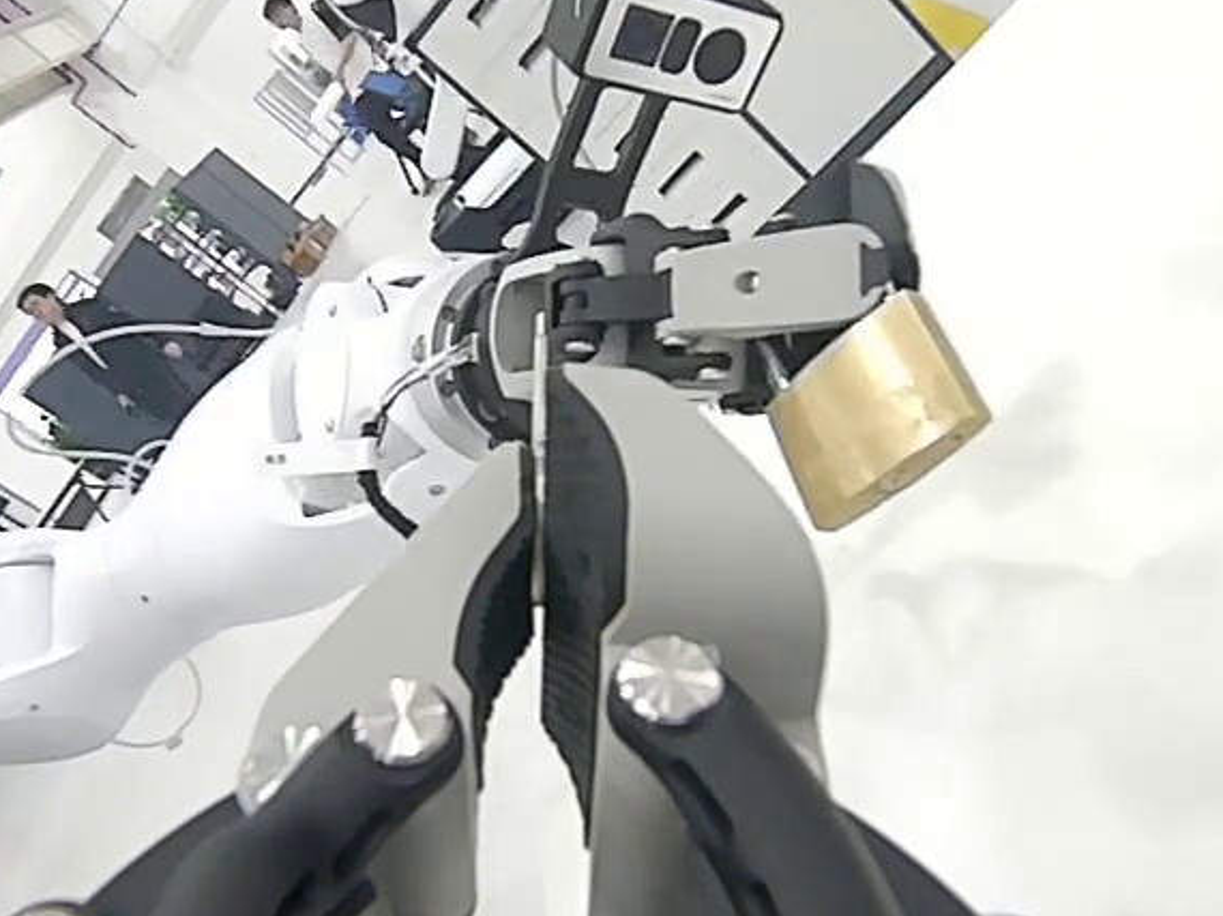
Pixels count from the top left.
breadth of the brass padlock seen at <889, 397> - 4.2 centimeters
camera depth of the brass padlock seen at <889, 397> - 21.6 centimeters
